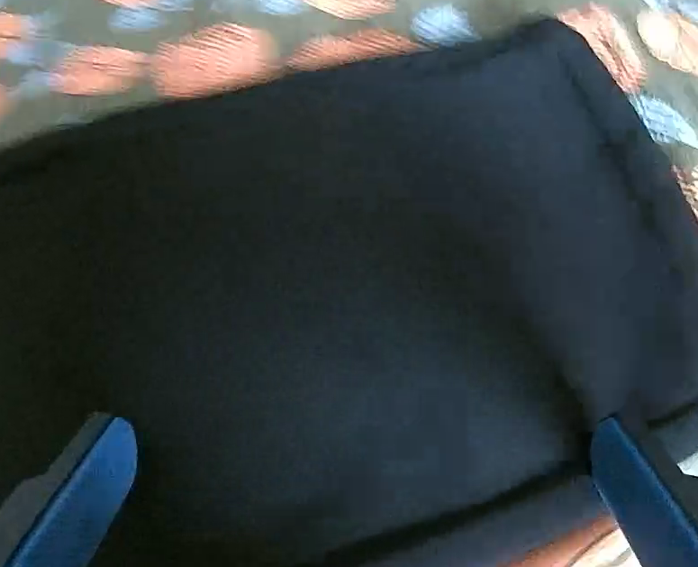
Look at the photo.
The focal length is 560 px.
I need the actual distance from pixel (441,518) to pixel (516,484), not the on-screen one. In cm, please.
1.7 cm
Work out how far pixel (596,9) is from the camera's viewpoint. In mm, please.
152 mm
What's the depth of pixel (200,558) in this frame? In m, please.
0.105 m
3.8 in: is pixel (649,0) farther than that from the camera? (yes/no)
yes
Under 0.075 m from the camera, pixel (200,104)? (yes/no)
no
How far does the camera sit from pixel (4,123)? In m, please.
0.160 m
